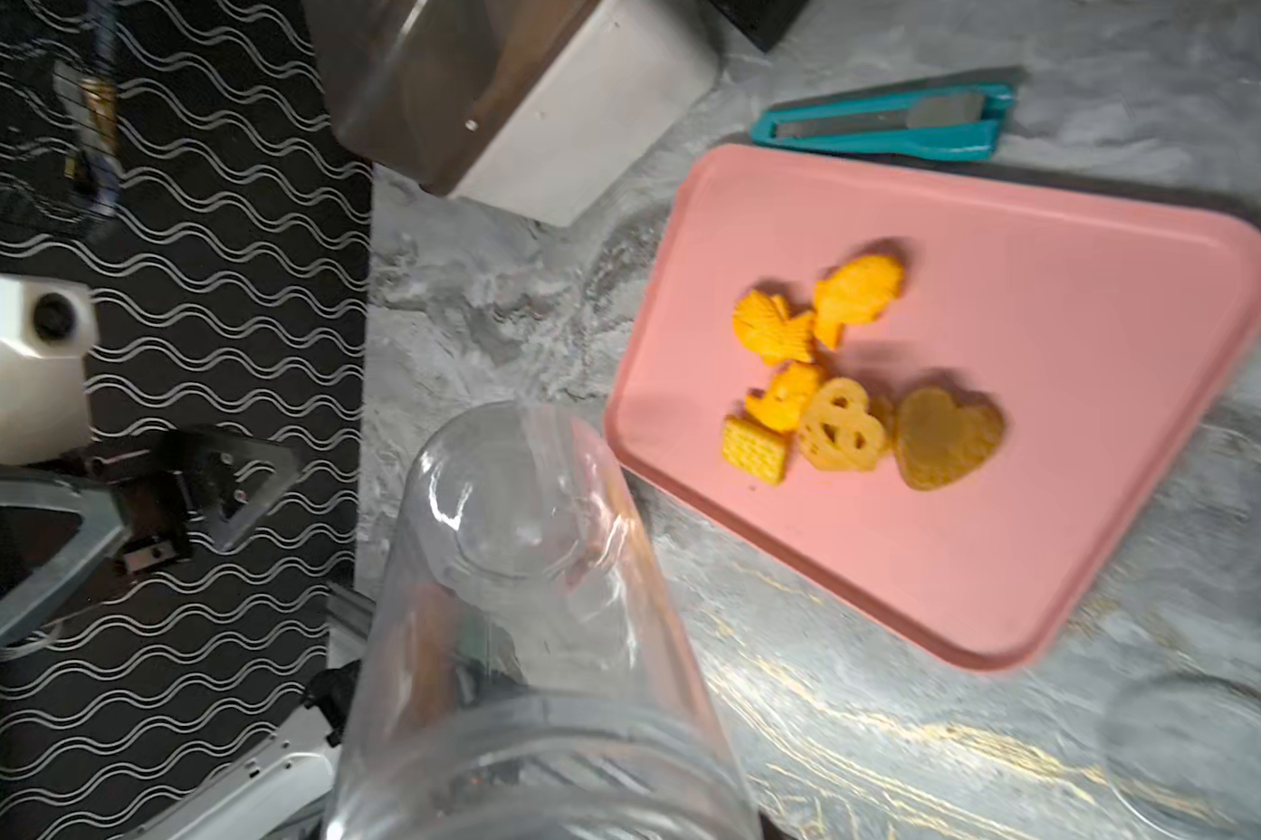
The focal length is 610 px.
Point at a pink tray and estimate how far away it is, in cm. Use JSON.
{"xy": [1087, 308], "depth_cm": 29.3}
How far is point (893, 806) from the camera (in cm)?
36.2
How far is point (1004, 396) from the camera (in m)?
0.32
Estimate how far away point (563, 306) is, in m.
0.54
